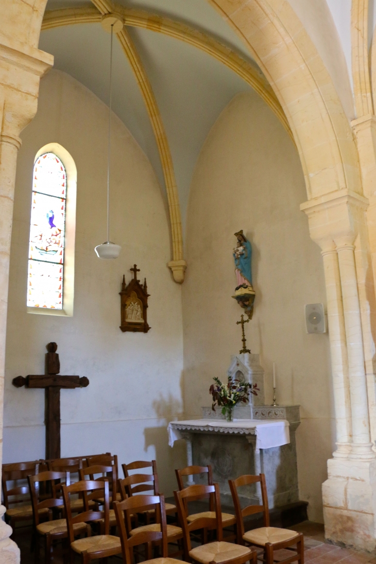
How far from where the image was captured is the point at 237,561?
3732 millimetres

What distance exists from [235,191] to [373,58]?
10.3 feet

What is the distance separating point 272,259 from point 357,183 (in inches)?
85.9

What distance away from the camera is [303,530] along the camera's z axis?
6.37 m

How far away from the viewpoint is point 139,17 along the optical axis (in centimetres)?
761

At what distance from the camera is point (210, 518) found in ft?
14.1

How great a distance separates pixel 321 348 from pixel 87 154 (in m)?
5.17

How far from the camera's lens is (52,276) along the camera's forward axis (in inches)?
330

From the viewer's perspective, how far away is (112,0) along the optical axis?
7.56 meters

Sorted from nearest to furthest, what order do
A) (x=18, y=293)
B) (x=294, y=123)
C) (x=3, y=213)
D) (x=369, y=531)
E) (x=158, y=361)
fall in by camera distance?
(x=3, y=213) < (x=369, y=531) < (x=294, y=123) < (x=18, y=293) < (x=158, y=361)

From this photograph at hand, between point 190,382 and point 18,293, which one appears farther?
point 190,382

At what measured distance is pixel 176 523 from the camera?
6078 mm

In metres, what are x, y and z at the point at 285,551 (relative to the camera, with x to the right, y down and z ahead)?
(1.05, 2.89, 5.49)

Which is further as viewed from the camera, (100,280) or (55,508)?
(100,280)

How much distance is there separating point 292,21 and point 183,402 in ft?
21.0

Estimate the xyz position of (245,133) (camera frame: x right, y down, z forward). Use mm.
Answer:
(1010, -2585, 8898)

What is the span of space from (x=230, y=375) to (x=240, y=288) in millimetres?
1404

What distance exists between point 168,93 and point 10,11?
5967 mm

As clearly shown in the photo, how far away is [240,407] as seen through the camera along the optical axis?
24.7 ft

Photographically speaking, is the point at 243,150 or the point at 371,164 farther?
the point at 243,150

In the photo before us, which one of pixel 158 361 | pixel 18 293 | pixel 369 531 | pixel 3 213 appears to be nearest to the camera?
pixel 3 213

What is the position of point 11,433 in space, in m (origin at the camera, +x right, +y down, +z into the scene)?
(-2.49, 2.14, 7.22)

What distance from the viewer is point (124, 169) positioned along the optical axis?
31.2 ft
